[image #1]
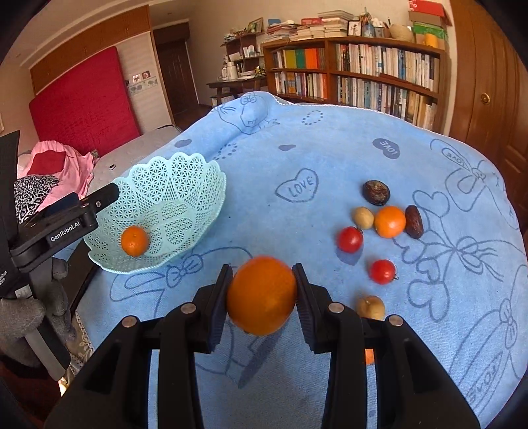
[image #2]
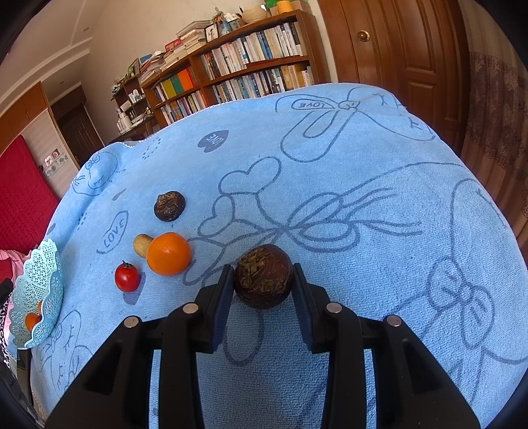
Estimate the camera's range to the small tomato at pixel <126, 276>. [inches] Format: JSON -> {"result_in": 6.2}
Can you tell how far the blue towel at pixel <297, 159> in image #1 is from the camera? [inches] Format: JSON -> {"result_in": 13.7}
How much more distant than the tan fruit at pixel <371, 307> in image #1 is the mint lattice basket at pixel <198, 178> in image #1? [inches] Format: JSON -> {"result_in": 6.3}
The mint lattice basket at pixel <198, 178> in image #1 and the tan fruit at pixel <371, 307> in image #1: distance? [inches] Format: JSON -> {"result_in": 11.3}
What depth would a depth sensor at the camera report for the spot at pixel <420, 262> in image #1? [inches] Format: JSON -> {"result_in": 7.1}
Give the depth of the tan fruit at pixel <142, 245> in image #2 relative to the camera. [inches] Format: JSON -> {"result_in": 7.1}
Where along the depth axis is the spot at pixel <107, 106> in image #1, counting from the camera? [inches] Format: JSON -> {"result_in": 81.5}
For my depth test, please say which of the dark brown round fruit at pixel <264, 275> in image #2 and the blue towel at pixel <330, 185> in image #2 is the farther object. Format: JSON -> {"result": "blue towel"}
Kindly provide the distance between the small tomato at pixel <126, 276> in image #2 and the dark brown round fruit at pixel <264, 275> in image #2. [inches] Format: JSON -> {"result_in": 5.7}
